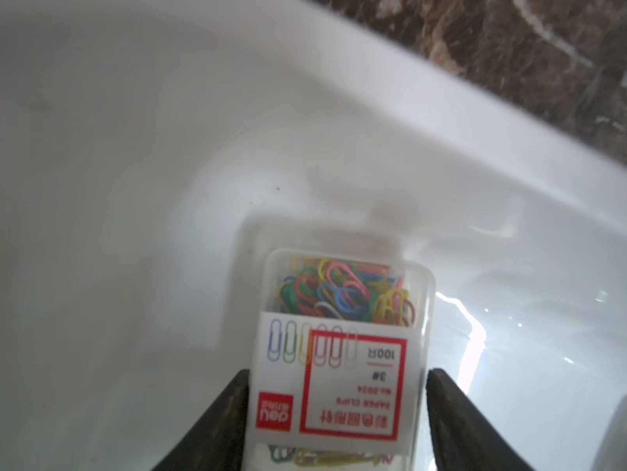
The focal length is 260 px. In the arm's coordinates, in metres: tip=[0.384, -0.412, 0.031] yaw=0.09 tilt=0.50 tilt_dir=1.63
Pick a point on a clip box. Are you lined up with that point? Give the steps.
Clip box: at (343, 346)
Where the gripper would land: (341, 384)
Offset right in the image ≈ 0.000 m
Offset up in the image ≈ 0.020 m
Image right, in the arm's axes = (cos(yaw), sin(yaw)) = (cos(0.09), sin(0.09)) = (0.996, 0.090)
Image up, in the arm's axes = (-sin(yaw), cos(yaw)) = (-0.090, 0.996)
Move = offset right × image right + offset up × image up = 0.000 × (0.996, 0.090) + 0.020 × (-0.090, 0.996) = (-0.002, 0.020) m
Target = tip + move = (0.384, -0.412) + (-0.002, 0.020) = (0.382, -0.392) m
Length of the move = √((-0.002)² + 0.020²) = 0.02010 m
Lined up (within 0.02 m)? 0.02010 ≥ 0.02, so no
